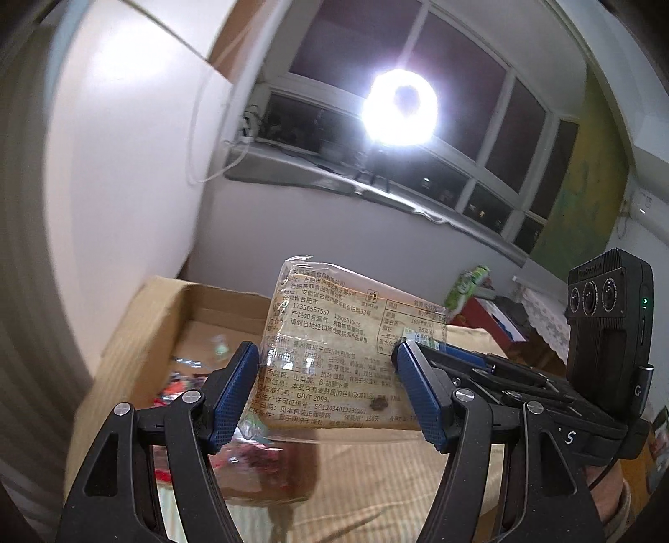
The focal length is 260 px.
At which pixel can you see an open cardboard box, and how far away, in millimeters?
(138, 334), 271 millimeters

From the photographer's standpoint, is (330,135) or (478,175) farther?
(478,175)

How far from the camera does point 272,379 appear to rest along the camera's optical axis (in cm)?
10.1

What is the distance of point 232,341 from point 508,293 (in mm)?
1476

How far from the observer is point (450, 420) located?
0.065m

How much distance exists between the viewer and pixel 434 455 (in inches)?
10.34

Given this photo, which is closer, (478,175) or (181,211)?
(181,211)

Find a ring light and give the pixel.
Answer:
(399,109)

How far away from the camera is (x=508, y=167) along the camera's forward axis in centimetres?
163.4

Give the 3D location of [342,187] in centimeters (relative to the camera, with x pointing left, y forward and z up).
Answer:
(-3.7, 78.1, 28.5)

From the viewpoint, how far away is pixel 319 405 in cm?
10.2

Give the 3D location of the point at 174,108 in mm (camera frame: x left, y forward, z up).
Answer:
(243, 283, 265)

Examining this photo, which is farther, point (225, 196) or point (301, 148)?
point (301, 148)

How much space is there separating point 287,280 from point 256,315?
9.40 inches

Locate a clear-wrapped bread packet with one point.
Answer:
(343,359)

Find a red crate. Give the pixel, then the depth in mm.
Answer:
(485,318), 938 mm

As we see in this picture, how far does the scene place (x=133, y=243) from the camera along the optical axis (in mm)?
300

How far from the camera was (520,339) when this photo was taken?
883mm

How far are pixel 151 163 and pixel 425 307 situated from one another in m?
0.398

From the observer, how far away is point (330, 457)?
233mm

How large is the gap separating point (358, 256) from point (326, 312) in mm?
823
